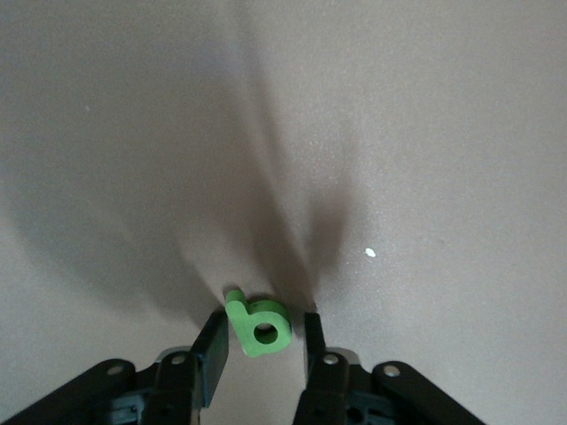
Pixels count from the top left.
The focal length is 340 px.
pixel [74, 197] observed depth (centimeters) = 12.9
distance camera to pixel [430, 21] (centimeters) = 11.2
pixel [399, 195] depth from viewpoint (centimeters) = 13.5
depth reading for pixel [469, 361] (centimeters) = 17.2
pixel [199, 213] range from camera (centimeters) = 13.4
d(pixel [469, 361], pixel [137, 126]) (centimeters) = 18.6
